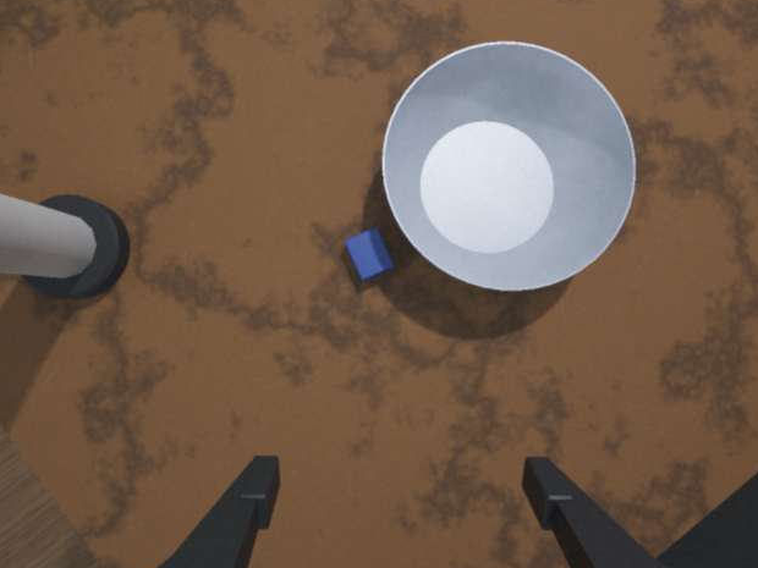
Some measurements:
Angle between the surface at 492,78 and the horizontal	57°
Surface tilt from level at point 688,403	0°
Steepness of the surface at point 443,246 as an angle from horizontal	47°
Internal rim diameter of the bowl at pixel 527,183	19.1 cm
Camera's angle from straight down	4°
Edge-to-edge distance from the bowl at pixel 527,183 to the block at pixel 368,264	2.7 cm
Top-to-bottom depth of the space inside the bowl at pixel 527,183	5.8 cm
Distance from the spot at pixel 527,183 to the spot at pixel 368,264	16.3 cm
